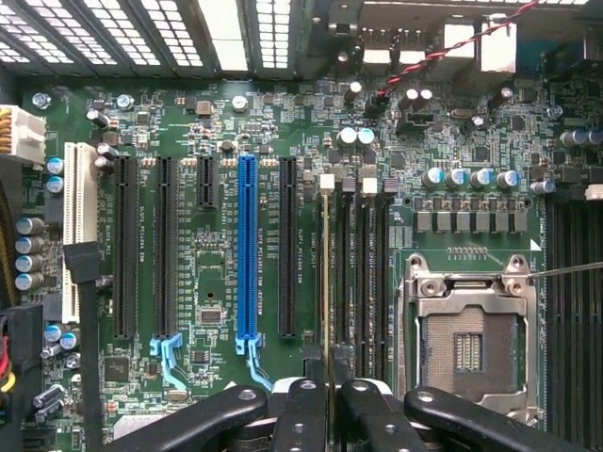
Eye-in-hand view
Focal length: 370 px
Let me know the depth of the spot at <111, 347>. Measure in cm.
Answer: 18.8 cm
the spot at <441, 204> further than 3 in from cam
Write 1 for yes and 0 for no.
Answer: 1
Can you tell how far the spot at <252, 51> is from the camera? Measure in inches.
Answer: 6.5 in
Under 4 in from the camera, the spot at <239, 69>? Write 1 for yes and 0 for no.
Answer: 0
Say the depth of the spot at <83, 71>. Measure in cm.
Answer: 18.4 cm
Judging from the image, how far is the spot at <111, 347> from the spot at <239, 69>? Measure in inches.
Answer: 6.1 in
